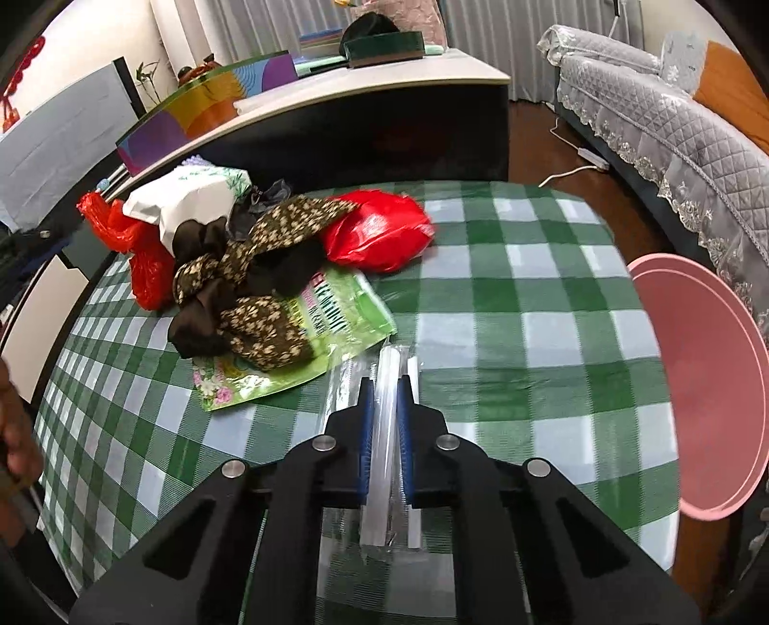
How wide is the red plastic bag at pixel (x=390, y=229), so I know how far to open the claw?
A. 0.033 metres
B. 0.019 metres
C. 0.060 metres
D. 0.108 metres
C
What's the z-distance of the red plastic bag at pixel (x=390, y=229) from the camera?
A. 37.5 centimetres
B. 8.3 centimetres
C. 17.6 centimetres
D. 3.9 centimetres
C
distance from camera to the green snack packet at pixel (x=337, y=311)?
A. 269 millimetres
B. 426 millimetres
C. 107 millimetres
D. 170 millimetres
D
